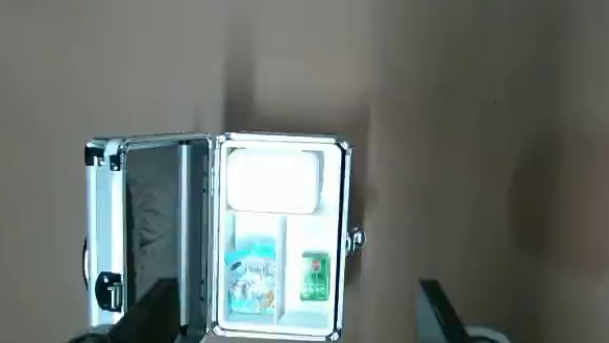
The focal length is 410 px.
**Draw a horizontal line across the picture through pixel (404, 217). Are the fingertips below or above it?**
below

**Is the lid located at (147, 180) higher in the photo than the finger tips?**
yes

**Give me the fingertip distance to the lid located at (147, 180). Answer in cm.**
roughly 29.7 centimeters

